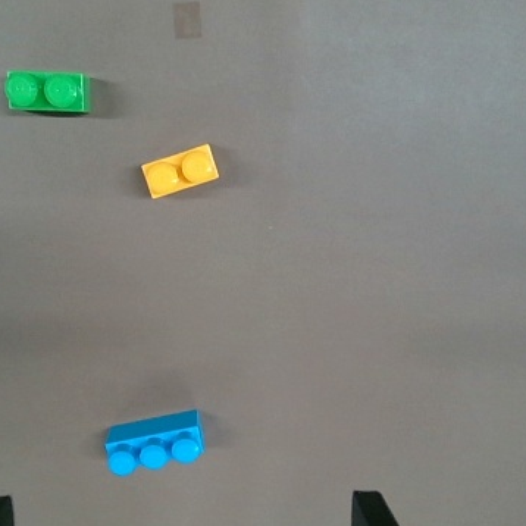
lens-to-block seen at (153, 442) distance:
55.7 cm
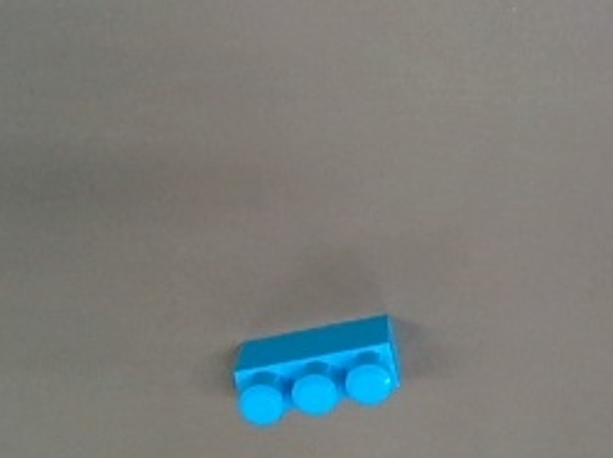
lens-to-block seen at (307, 368) distance:
55.6 cm
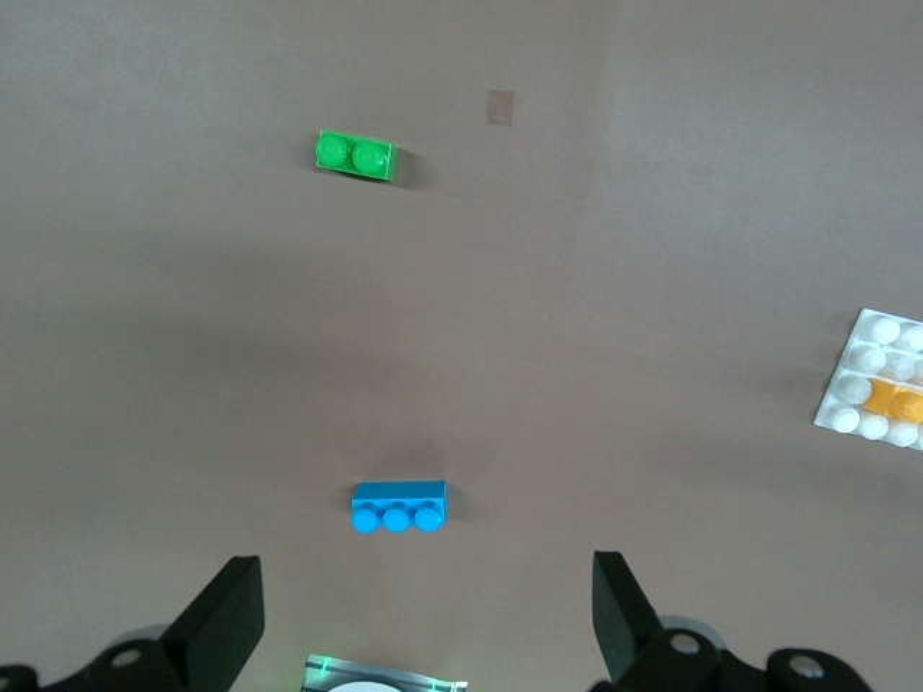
lens-to-block seen at (401, 505) distance:
56.5 cm
